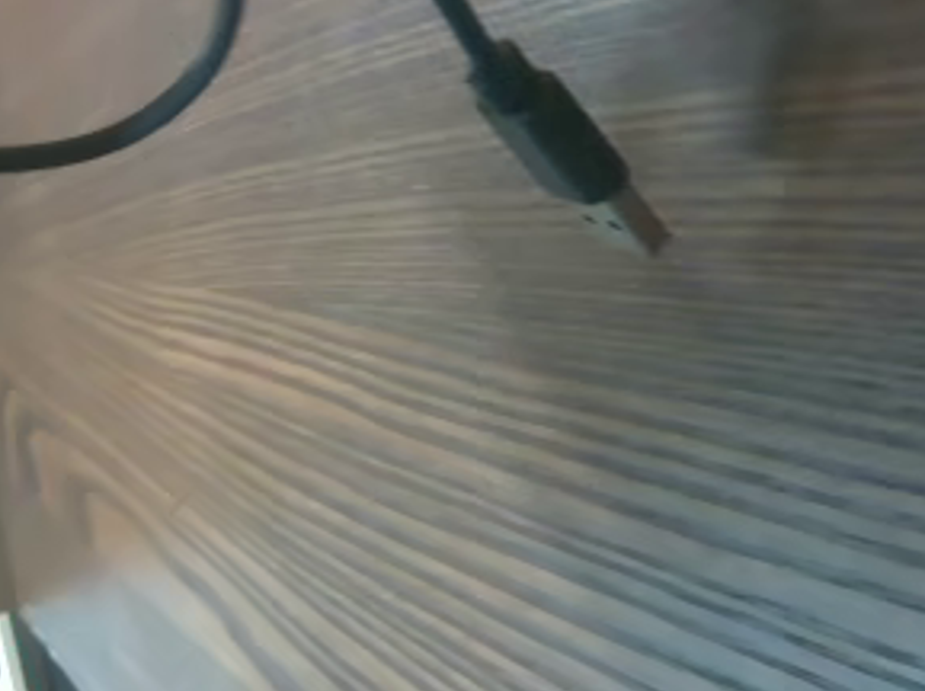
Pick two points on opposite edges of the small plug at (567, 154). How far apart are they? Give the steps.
Real size ≈ 1.2 cm
Edges: (534, 181), (597, 131)
Size in pixels = √((597 − 534)² + (181 − 131)²) = 80 px
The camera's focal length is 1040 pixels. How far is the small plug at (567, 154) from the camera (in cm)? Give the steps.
Distance = focal length × real size / size in pixels = 1040 × 1.2 / 80 = 15.6 cm
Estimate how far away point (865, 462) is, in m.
0.140
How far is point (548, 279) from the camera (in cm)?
18.7
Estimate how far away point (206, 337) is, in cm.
34.2
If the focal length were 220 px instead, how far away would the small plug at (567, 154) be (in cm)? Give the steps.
Distance = focal length × real size / size in pixels = 220 × 1.2 / 80 = 3.3 cm
